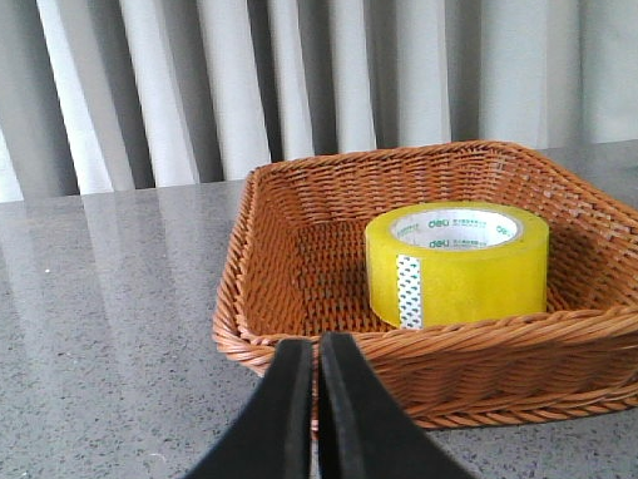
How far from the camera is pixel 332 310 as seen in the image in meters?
0.399

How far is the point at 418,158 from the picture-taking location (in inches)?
21.46

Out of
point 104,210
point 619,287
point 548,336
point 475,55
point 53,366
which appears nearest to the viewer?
point 548,336

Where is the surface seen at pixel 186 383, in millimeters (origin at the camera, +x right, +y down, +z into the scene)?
(-75, 81, 353)

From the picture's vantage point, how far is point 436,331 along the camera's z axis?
0.253 metres

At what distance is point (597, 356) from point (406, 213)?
171mm

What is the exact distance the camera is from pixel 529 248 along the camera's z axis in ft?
1.099

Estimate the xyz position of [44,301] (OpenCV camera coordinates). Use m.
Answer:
(-0.207, 0.047, 0.475)

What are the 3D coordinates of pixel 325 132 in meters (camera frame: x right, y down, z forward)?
(0.008, -0.135, 0.771)

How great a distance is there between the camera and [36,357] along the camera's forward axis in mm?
396

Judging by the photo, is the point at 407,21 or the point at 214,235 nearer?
the point at 214,235

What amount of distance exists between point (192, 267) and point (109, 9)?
383 mm

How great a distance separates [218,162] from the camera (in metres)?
0.783

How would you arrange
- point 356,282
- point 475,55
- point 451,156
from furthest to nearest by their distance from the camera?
point 475,55 → point 451,156 → point 356,282

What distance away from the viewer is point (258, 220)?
0.439 meters

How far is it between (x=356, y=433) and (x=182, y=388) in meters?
0.287

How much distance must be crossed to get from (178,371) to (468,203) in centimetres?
21.8

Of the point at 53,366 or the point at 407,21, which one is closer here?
the point at 53,366

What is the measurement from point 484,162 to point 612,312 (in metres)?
0.304

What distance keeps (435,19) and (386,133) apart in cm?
14.6

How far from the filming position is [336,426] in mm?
85

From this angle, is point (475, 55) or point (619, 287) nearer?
point (619, 287)

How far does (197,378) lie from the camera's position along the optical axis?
357 mm
